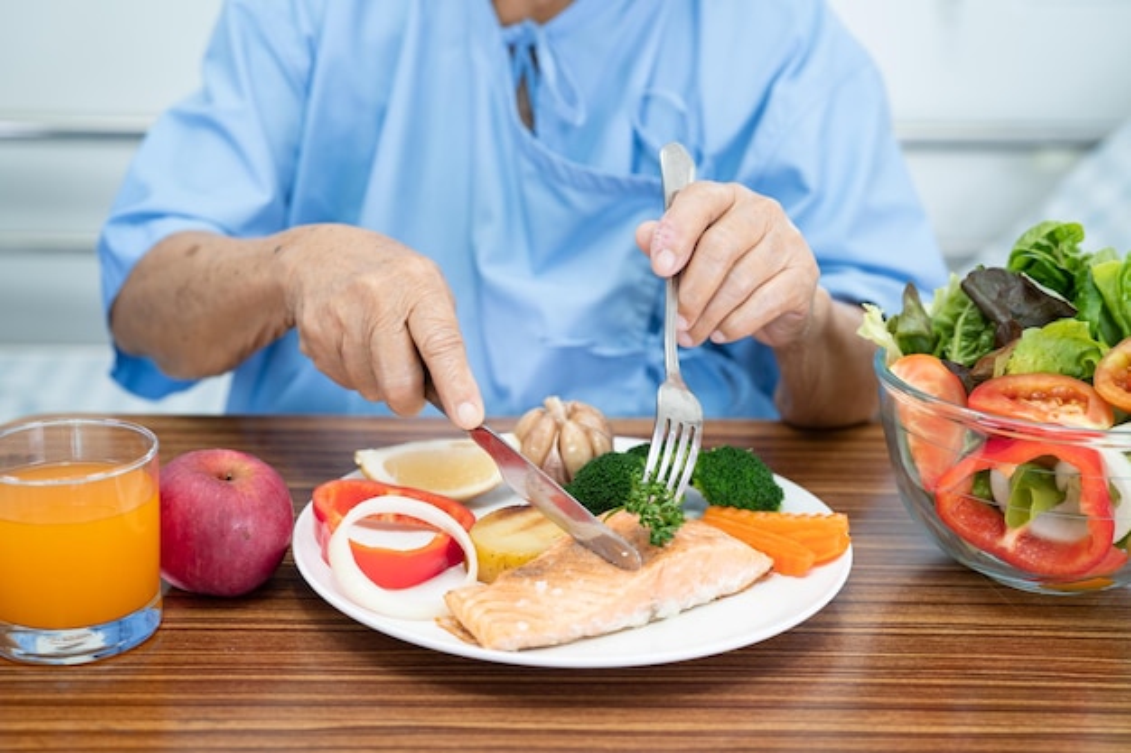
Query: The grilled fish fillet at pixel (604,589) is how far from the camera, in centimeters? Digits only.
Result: 86.1
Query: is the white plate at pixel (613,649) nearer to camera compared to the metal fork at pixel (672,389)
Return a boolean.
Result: True
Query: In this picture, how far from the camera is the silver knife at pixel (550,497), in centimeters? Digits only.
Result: 90.9
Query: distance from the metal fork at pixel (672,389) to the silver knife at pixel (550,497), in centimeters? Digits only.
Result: 12.3
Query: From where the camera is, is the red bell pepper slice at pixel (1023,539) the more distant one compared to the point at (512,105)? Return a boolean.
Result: False
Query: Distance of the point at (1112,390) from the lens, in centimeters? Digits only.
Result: 89.9
